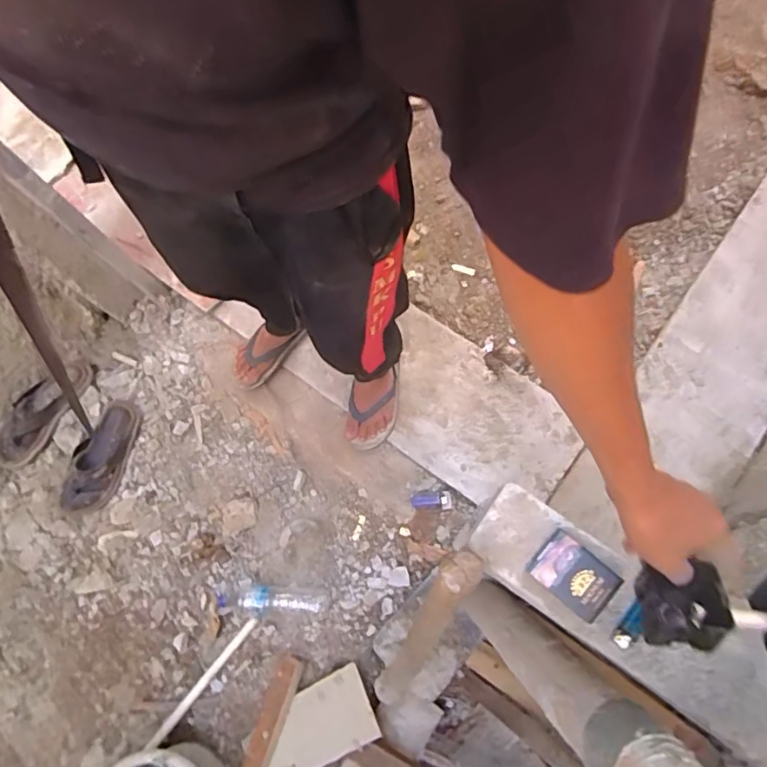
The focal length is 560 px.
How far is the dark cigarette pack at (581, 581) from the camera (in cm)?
62.9
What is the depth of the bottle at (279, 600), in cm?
124.6
